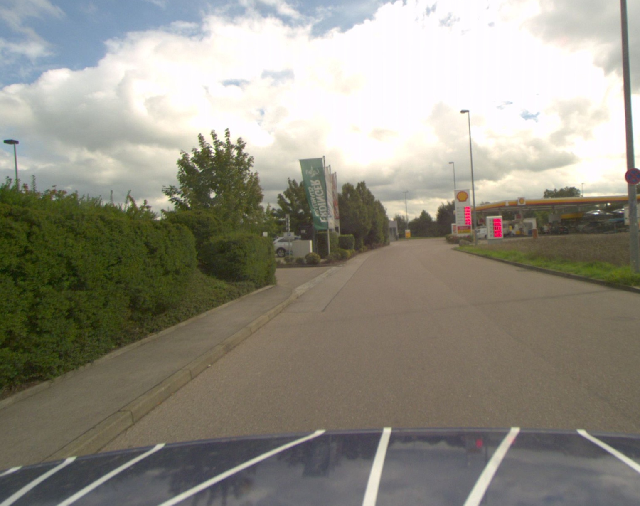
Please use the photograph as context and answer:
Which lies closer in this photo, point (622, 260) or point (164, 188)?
point (622, 260)

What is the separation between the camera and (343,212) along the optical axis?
3234 cm

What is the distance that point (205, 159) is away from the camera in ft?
70.8

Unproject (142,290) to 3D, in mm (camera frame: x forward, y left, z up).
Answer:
(5789, 2357, -502)

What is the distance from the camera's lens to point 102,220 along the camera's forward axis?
6.23 m

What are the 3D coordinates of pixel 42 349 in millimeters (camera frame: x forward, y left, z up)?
(4275, 2611, -925)

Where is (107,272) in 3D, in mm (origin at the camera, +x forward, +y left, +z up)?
(5086, 2451, -227)

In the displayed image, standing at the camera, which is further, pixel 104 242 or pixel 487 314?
pixel 487 314

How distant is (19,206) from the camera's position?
4.97 m

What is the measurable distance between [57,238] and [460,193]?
48.7 m

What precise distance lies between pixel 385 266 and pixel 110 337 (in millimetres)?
15580

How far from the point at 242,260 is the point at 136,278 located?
422 centimetres

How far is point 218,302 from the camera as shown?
8.45 m

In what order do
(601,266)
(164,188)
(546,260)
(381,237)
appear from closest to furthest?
(601,266)
(546,260)
(164,188)
(381,237)

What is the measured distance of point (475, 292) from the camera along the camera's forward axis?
981cm

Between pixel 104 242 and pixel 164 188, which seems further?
pixel 164 188

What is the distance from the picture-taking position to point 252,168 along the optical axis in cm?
2263

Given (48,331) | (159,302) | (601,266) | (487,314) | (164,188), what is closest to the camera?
(48,331)

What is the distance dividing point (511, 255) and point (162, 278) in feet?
54.2

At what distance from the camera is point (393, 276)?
1481 cm

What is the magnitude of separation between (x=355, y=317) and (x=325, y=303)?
78.6 inches

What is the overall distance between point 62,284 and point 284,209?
29.0 m

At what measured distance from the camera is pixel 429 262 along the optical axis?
20.5 m
